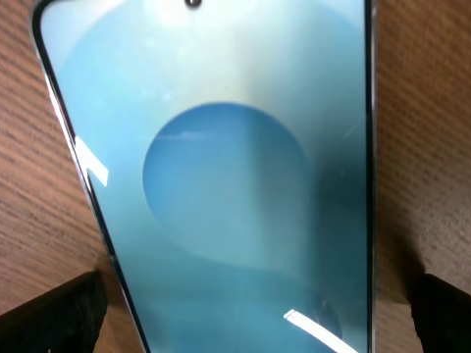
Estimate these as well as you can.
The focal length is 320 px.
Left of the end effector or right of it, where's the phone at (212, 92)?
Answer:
left
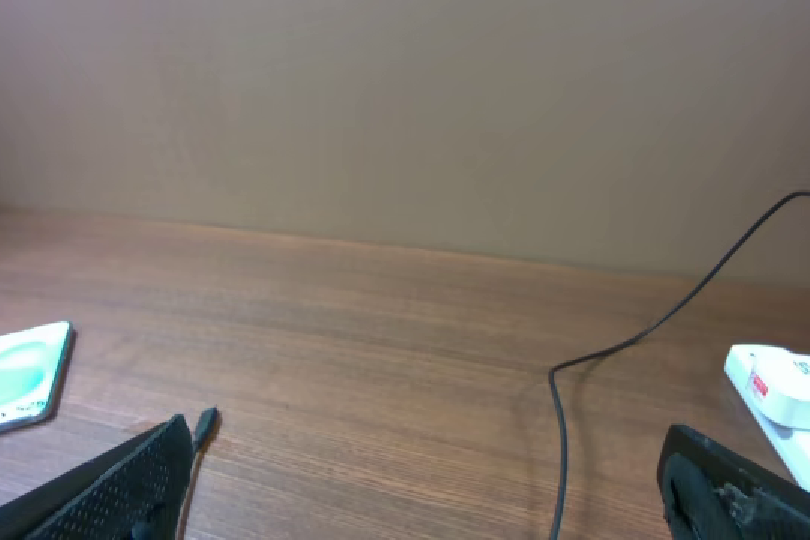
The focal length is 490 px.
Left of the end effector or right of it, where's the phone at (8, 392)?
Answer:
left
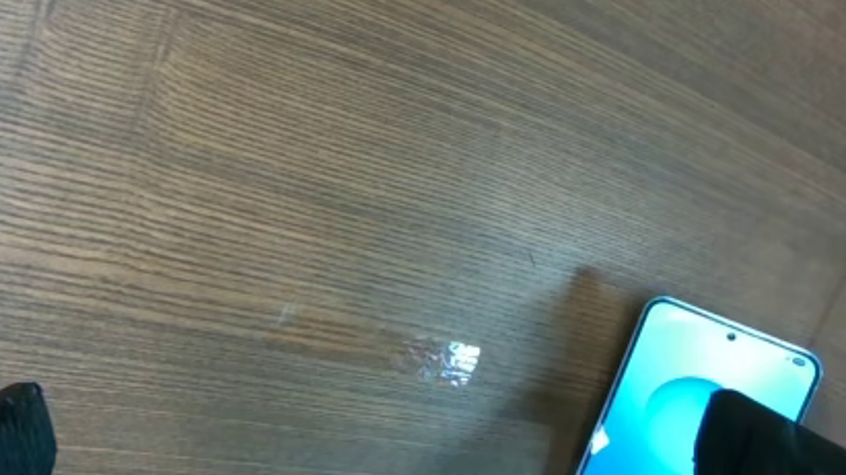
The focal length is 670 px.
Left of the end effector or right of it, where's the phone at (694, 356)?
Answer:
right
